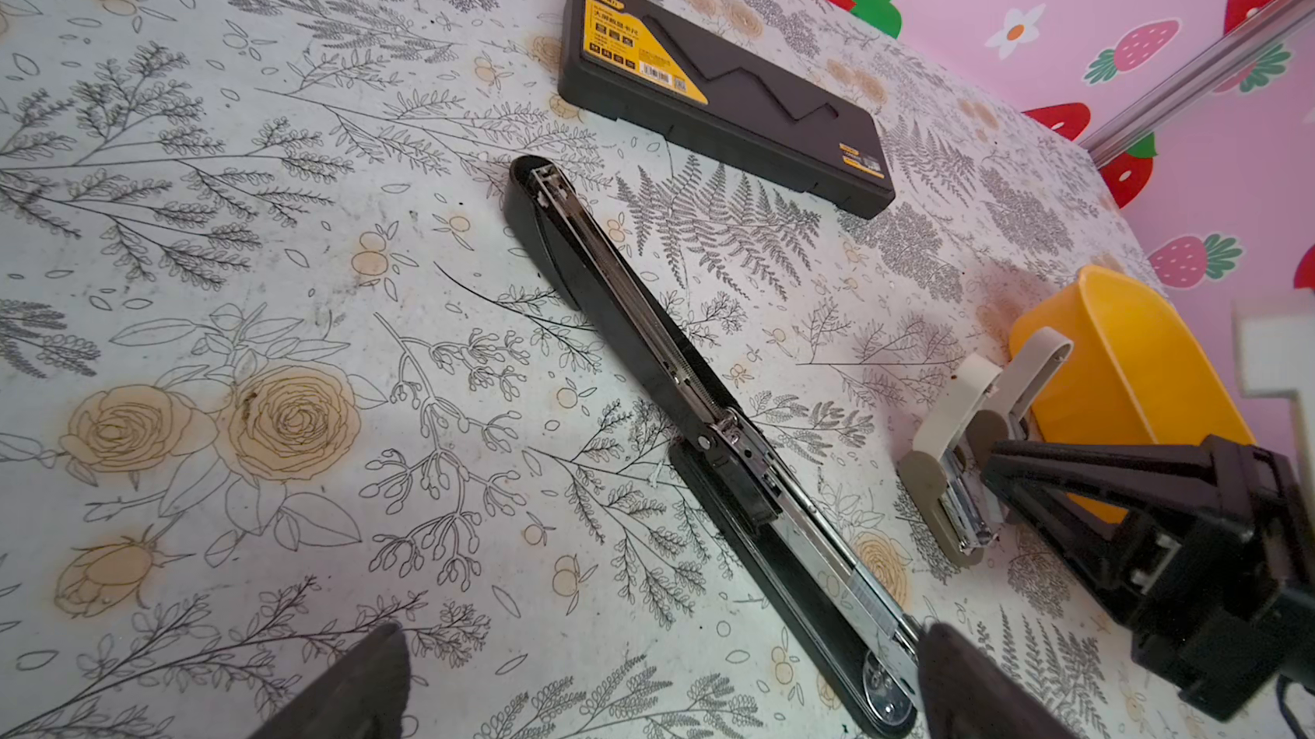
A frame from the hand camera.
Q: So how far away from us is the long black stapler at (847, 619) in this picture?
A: That's 0.217 m.
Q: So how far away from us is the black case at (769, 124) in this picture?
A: That's 0.347 m.
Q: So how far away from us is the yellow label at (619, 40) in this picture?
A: That's 0.307 m.
